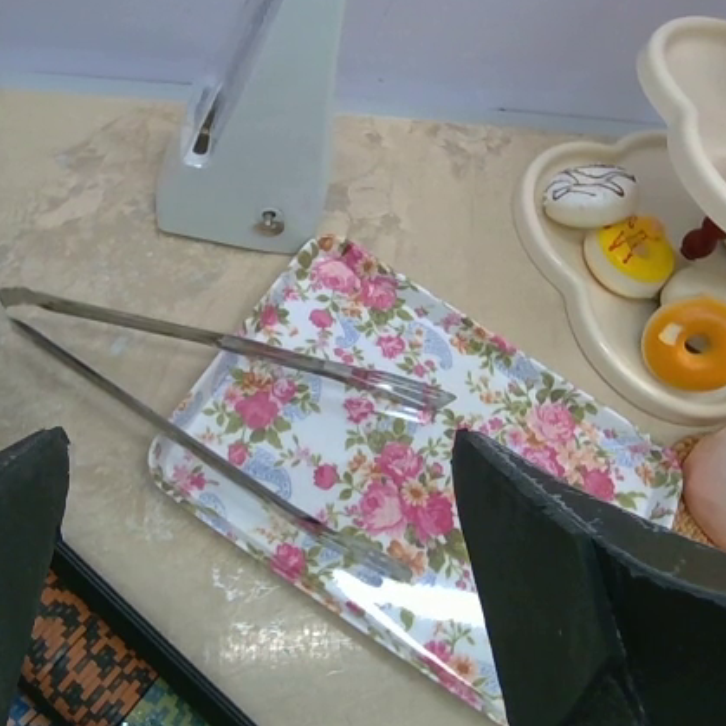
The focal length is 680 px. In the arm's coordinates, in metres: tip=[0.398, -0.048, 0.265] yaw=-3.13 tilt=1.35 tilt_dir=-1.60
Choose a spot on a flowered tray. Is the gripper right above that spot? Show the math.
Flowered tray: at (363, 461)
Going straight down, the gripper lands at: (187, 596)
Error right in the image ≈ 0.101 m
Error up in the image ≈ 0.079 m
Image right, in the arm's axes = (cos(yaw), sin(yaw)) = (cos(-3.13), sin(-3.13)) = (-1.000, -0.012)
Image up, in the arm's axes = (-sin(yaw), cos(yaw)) = (0.012, -1.000)
Move = error right × image right + error up × image up = 0.101 × (-1.000, -0.012) + 0.079 × (0.012, -1.000) = (-0.100, -0.080) m
Goal = tip + move = (0.398, -0.048) + (-0.100, -0.080) = (0.298, -0.128) m
Distance to move = √((-0.100)² + (-0.080)²) = 0.128 m
Lined up (within 0.02 m)? 0.128 ≥ 0.02, so no
